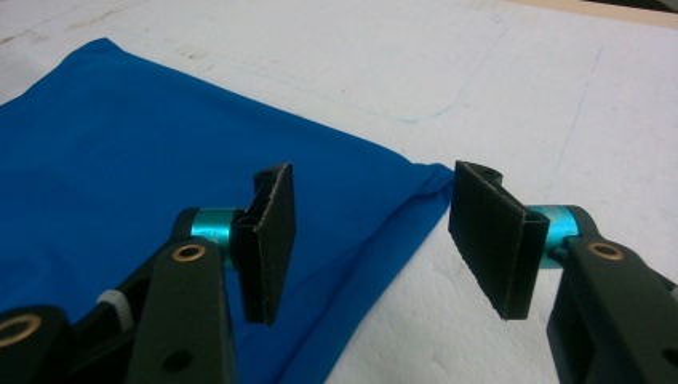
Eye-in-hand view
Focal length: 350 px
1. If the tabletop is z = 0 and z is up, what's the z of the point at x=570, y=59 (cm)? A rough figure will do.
approx. 0 cm
